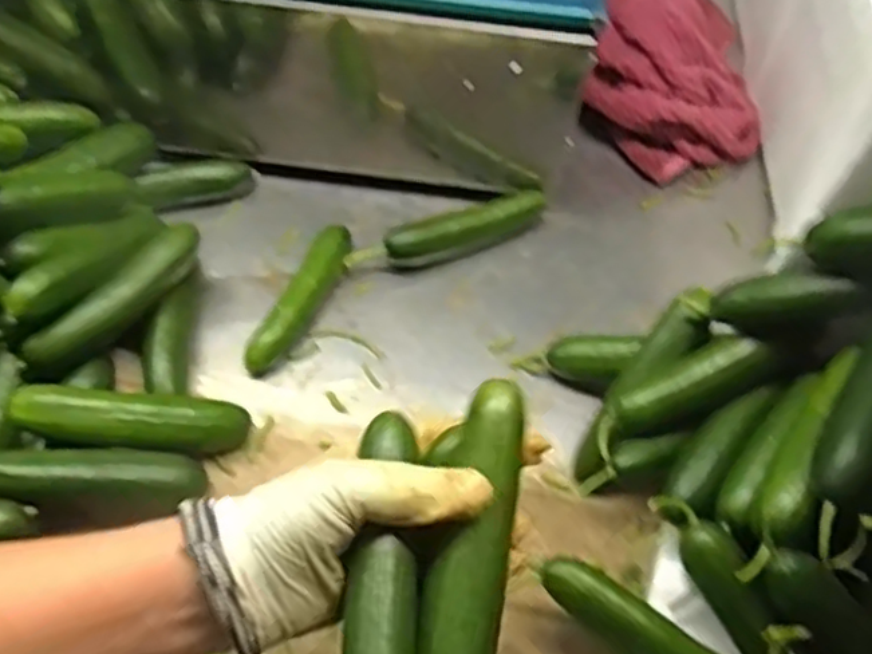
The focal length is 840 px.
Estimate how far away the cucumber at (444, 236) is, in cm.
63.4
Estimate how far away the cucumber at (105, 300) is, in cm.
54.2
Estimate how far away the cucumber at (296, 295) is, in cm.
59.2
